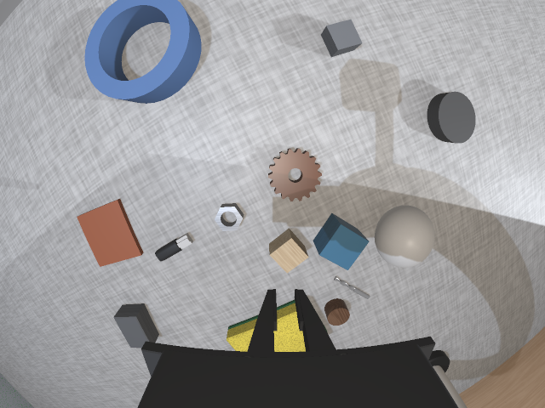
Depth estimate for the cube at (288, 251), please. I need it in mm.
Approximately 267 mm.
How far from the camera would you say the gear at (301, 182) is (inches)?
Approximately 10.4 in.
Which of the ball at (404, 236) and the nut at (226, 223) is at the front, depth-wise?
The ball.
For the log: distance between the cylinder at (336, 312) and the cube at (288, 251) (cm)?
Approximately 10.8 cm.
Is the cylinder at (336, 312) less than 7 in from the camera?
No.
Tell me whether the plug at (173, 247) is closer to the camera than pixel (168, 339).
Yes.
